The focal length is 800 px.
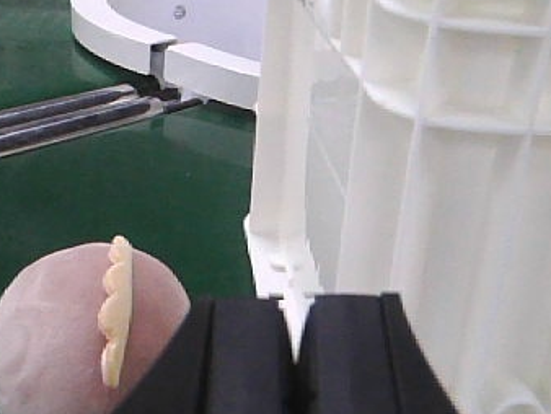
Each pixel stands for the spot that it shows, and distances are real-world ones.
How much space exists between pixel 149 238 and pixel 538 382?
0.306m

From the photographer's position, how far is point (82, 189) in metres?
0.549

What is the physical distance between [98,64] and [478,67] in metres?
0.667

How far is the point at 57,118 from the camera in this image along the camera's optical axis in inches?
26.44

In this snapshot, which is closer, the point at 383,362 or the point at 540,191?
the point at 383,362

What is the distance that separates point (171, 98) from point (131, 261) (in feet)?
1.471

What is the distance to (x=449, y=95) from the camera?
0.653 feet

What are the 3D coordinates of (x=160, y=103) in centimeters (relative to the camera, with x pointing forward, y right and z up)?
(72.2, -10.4, 9.3)

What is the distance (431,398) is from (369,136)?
13.6cm

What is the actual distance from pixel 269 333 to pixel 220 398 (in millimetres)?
13

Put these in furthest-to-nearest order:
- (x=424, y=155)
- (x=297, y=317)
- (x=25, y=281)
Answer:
1. (x=297, y=317)
2. (x=25, y=281)
3. (x=424, y=155)

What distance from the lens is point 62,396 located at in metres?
0.286

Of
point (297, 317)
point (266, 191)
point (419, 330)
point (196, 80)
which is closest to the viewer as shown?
point (419, 330)

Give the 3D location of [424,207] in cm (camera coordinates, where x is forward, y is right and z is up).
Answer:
(21.0, 3.9, 0.0)

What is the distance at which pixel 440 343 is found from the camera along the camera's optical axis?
9.00 inches

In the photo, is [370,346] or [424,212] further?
[424,212]

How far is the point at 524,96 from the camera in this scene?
0.196 m

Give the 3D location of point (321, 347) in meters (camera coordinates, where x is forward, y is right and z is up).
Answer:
(0.097, 0.005, -0.017)

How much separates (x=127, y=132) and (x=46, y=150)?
0.227 ft

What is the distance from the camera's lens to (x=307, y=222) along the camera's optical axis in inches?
15.66

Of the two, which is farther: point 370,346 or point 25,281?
point 25,281

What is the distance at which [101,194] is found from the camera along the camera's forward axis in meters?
0.545

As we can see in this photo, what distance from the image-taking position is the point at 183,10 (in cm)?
113.9
